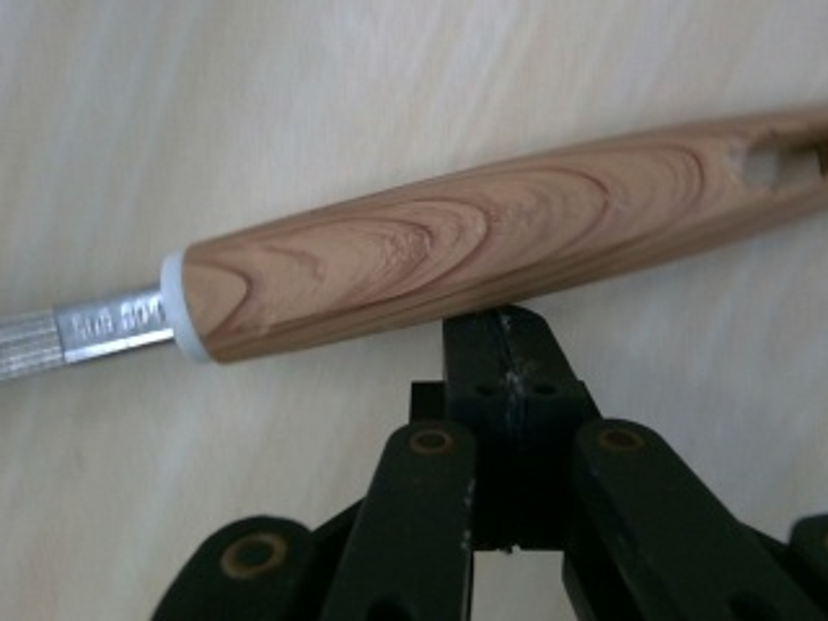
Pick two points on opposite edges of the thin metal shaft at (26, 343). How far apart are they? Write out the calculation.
Physical size ~ 1.1 cm
Edges: (19, 316), (34, 371)
Size in pixels = sqrt((34 - 19)**2 + (371 - 316)**2) = 57 px
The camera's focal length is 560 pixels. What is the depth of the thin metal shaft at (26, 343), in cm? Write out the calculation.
Depth = focal length * physical size / size in pixels = 560 * 1.1 / 57 = 10.8 cm
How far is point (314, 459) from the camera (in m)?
0.118
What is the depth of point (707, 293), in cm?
11.0
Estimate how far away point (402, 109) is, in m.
0.105
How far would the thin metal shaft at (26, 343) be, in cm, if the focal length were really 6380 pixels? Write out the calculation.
Depth = focal length * physical size / size in pixels = 6380 * 1.1 / 57 = 123.1 cm
